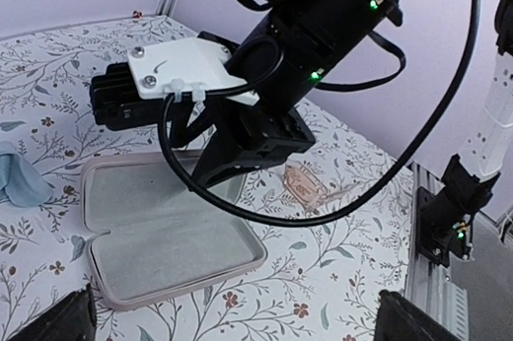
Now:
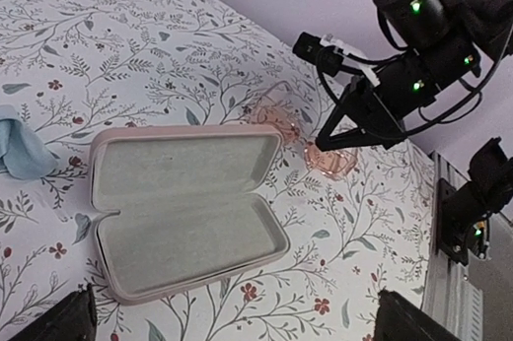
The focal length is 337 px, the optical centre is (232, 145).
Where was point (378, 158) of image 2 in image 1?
[354, 172]
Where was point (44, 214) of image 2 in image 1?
[44, 236]
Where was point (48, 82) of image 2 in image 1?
[41, 119]
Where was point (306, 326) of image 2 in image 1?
[286, 329]
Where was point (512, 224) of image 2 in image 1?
[497, 224]
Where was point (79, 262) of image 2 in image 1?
[76, 277]
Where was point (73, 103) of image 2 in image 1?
[65, 138]
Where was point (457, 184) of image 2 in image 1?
[436, 191]
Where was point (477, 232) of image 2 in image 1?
[460, 234]
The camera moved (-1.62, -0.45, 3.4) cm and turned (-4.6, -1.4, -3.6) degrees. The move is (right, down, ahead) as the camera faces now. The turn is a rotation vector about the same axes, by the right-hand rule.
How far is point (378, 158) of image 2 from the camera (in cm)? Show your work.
Same point in image 1: (354, 172)
Lens distortion: too large to triangulate
Depth by eye: about 51.0 cm
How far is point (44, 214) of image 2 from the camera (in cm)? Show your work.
Same point in image 1: (44, 236)
Lens distortion: too large to triangulate
Depth by eye: about 22.9 cm
